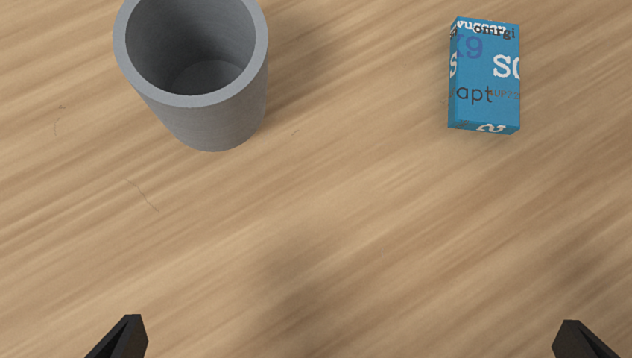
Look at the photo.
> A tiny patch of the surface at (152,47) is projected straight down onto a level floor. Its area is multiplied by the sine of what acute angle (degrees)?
2°
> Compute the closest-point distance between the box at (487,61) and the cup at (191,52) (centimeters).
8.3 cm
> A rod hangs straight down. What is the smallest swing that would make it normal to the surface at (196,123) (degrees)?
89°
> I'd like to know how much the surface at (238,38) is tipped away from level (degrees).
88°
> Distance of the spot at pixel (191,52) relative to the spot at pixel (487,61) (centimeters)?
13.3 cm
